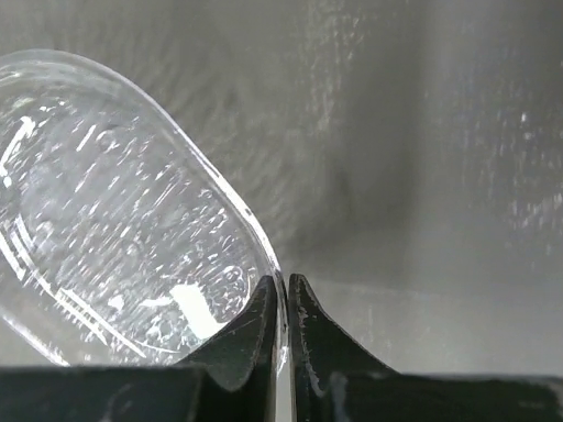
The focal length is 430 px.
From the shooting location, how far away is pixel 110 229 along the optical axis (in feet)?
0.562

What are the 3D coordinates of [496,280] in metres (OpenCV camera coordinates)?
(0.069, 0.022, 0.135)

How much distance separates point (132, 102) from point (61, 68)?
0.029 m

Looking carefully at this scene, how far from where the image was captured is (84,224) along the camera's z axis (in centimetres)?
17.4

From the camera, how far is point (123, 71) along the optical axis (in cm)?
14.4

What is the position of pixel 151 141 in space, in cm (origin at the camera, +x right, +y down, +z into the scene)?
(-4.5, -2.4, 15.1)

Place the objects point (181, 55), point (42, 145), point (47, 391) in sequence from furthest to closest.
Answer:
point (42, 145), point (181, 55), point (47, 391)

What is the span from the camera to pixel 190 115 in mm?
143

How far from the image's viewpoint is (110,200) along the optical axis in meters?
0.166

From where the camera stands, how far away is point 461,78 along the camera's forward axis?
0.113m

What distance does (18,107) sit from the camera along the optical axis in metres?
0.161

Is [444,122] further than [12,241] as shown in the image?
No

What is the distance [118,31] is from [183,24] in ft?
0.077

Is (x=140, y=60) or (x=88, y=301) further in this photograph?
(x=88, y=301)

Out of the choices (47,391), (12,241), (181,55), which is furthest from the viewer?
(12,241)

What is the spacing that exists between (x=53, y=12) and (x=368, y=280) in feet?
0.451

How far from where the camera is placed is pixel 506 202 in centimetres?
12.3

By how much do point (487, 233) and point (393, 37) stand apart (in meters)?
0.064

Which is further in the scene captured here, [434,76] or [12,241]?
[12,241]

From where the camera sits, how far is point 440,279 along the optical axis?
0.141 metres

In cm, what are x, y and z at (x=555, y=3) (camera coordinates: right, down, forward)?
(6.4, -4.9, 9.9)

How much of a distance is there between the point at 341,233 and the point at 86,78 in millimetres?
101

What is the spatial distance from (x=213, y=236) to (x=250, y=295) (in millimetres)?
26
